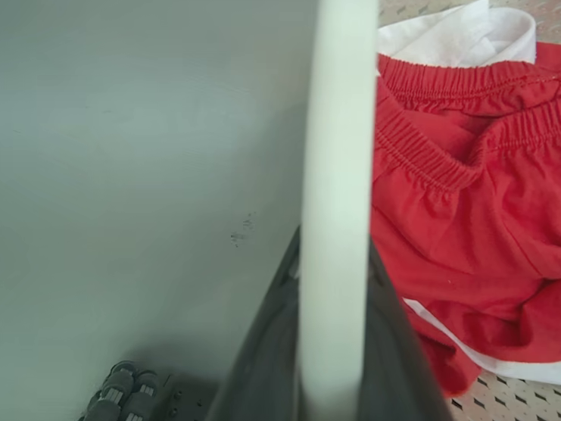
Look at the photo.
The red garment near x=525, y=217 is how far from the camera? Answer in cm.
17.2 cm

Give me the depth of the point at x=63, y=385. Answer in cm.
21.9 cm

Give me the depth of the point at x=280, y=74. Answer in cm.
21.6 cm

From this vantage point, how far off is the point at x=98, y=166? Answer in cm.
21.1 cm

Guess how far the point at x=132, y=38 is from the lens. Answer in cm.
20.7 cm

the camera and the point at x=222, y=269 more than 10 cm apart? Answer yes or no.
yes

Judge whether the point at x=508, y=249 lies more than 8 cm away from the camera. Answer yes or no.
yes

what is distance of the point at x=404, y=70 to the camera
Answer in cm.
17.4 cm

